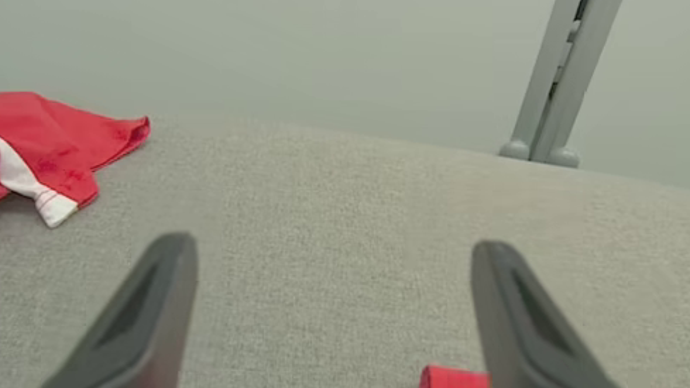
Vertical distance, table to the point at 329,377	0 millimeters.
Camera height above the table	227 millimeters.
